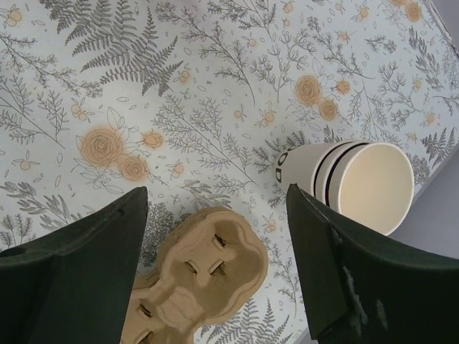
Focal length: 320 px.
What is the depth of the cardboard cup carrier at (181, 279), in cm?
33.7
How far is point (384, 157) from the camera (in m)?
0.290
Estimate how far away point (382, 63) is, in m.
0.449
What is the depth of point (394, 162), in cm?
29.3
